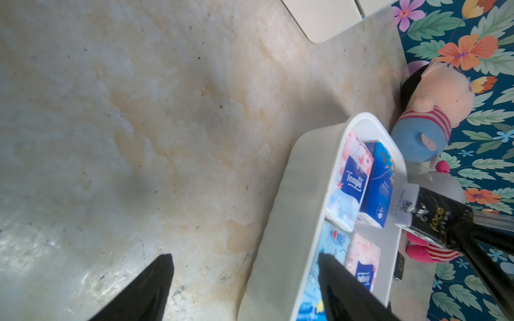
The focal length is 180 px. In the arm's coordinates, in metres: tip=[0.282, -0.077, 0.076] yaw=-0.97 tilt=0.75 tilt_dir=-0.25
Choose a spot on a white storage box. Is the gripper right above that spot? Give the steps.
White storage box: at (275, 286)
Where the gripper would land: (205, 226)
Error right in the image ≈ 0.041 m
Error up in the image ≈ -0.040 m
Image right, in the arm's axes = (cos(yaw), sin(yaw)) = (cos(-0.97), sin(-0.97)) = (0.565, -0.825)
Image up, in the arm's axes = (-sin(yaw), cos(yaw)) = (0.825, 0.565)
Move = error right * image right + error up * image up = 0.041 * (0.565, -0.825) + (-0.040) * (0.825, 0.565) = (-0.010, -0.056) m
Target = tip + move = (0.282, -0.077) + (-0.010, -0.056) = (0.272, -0.133) m
Length of the move = sqrt((-0.010)^2 + (-0.056)^2) = 0.057 m
Lined up (within 0.02 m)? 0.057 >= 0.02, so no
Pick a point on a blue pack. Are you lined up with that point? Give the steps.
Blue pack: at (373, 206)
Where the gripper would land: (205, 226)
Error right in the image ≈ 0.144 m
Error up in the image ≈ 0.009 m
Image right, in the arm's axes = (cos(yaw), sin(yaw)) = (cos(-0.97), sin(-0.97)) = (0.565, -0.825)
Image up, in the arm's axes = (-sin(yaw), cos(yaw)) = (0.825, 0.565)
Move = error right * image right + error up * image up = 0.144 * (0.565, -0.825) + 0.009 * (0.825, 0.565) = (0.089, -0.114) m
Target = tip + move = (0.282, -0.077) + (0.089, -0.114) = (0.371, -0.191) m
Length of the move = sqrt(0.089^2 + (-0.114)^2) = 0.145 m
Lined up (within 0.02 m)? 0.145 >= 0.02, so no
